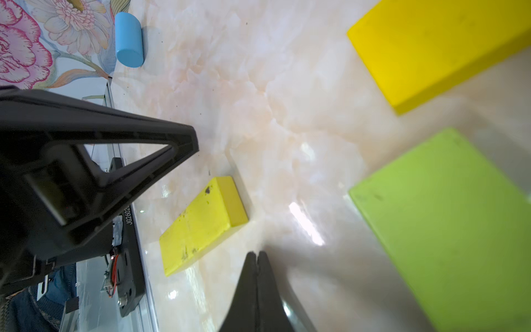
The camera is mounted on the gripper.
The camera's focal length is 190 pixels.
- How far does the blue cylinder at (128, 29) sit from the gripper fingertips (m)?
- The blue cylinder at (128, 29) is located 0.296 m from the end effector's fingertips.
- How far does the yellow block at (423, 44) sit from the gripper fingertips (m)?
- The yellow block at (423, 44) is located 0.101 m from the end effector's fingertips.
